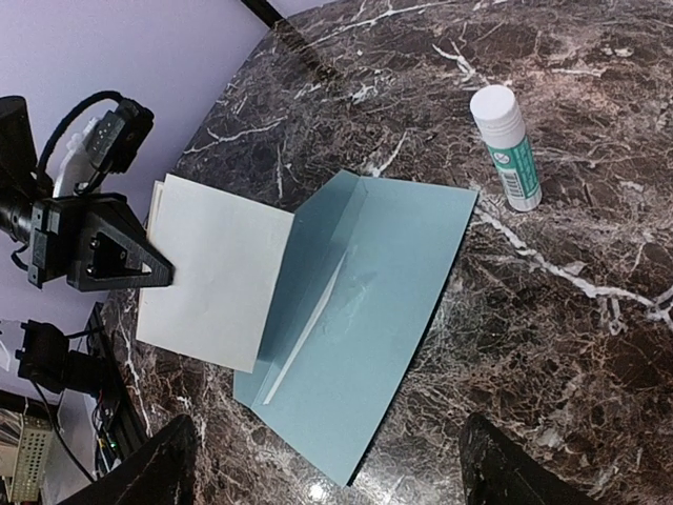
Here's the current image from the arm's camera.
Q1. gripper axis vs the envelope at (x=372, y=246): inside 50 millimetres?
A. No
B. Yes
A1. B

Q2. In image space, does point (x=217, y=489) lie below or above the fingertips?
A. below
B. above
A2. A

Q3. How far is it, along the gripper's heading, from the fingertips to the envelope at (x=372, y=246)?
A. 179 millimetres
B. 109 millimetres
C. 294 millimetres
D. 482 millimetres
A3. A

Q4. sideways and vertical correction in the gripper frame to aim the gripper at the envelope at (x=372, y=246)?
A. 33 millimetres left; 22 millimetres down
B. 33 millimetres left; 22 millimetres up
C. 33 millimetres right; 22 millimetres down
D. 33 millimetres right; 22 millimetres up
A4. C

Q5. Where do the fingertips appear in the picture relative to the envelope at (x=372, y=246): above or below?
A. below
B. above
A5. A

